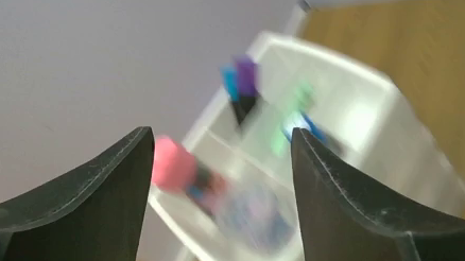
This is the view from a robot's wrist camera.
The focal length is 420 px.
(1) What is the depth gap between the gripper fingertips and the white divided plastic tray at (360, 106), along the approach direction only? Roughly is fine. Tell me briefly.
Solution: 7 inches in the pointing direction.
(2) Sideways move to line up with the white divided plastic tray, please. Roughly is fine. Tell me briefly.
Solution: Around 5 inches to the right.
